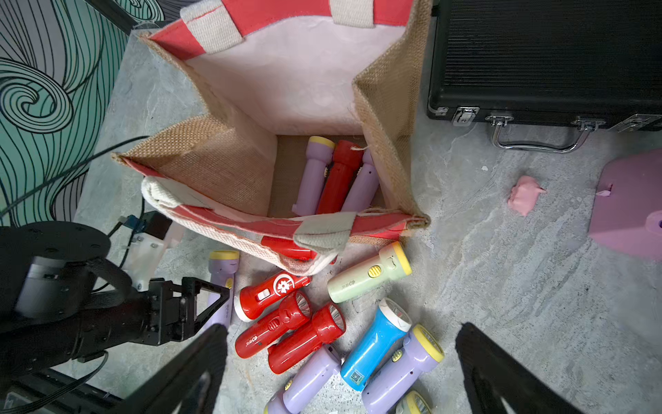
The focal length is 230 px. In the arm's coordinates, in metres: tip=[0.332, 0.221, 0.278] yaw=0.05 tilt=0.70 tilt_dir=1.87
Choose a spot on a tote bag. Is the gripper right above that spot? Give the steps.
Tote bag: at (214, 161)
Where the gripper would land: (371, 281)
Gap right in the picture ≈ -0.156 m
Gap up in the picture ≈ 0.122 m
Picture right, in the arm's axes = (cos(yaw), sin(yaw)) = (cos(0.05), sin(0.05)) = (0.999, 0.050)
Picture up, in the arm's axes = (-sin(yaw), cos(yaw)) = (-0.050, 0.999)
Move = gap right * picture right + gap up * picture up = -0.156 * (0.999, 0.050) + 0.122 * (-0.050, 0.999) = (-0.162, 0.114) m
New position = tip + move = (0.332, 0.221) + (-0.162, 0.114) = (0.170, 0.335) m
Length of the move = sqrt((-0.162)^2 + 0.114^2) = 0.198 m
Lined up (within 0.02 m)? 0.198 >= 0.02, so no
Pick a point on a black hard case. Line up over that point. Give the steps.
Black hard case: at (537, 61)
Where the gripper would land: (371, 281)
Gap right in the picture ≈ 0.225 m
Gap up in the picture ≈ 0.269 m
Picture right, in the arm's axes = (cos(yaw), sin(yaw)) = (cos(0.05), sin(0.05)) = (0.999, 0.050)
Picture up, in the arm's axes = (-sin(yaw), cos(yaw)) = (-0.050, 0.999)
Move = gap right * picture right + gap up * picture up = 0.225 * (0.999, 0.050) + 0.269 * (-0.050, 0.999) = (0.211, 0.280) m
New position = tip + move = (0.332, 0.221) + (0.211, 0.280) = (0.543, 0.501) m
Length of the move = sqrt(0.211^2 + 0.280^2) = 0.351 m
Lined up to begin with (within 0.02 m)? 0.351 >= 0.02, so no
